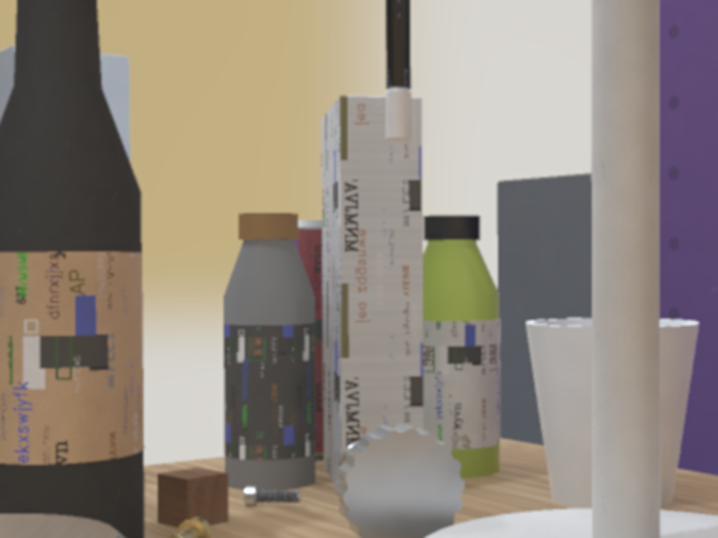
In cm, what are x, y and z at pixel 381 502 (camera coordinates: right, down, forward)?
(0.9, 8.8, 45.8)

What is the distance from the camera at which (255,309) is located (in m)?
0.59

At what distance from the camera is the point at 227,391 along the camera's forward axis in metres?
0.60

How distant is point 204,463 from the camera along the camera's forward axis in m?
0.68

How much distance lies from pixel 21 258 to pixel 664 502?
29.8cm

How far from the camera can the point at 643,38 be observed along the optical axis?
1.277 ft

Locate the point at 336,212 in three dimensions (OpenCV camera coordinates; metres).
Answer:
(-0.011, -0.027, 0.584)

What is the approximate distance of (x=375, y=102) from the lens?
1.866 ft

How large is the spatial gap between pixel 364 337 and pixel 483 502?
9.4 cm

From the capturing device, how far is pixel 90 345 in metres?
0.44

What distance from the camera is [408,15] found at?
1.106ft

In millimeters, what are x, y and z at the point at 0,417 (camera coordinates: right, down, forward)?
(-127, 53, 442)

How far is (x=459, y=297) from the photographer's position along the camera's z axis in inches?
24.35

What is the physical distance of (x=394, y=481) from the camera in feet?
1.51
